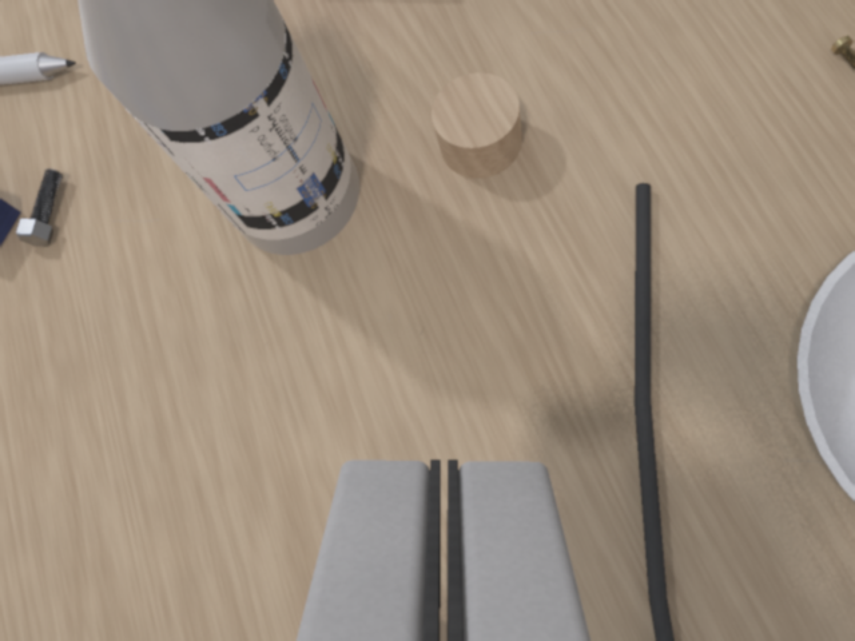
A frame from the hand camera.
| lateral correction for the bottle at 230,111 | left |
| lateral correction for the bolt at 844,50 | right |
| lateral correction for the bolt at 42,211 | left |
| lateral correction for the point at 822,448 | right |
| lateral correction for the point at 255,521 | left |
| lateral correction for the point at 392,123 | left |
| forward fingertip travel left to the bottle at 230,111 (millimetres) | 139 |
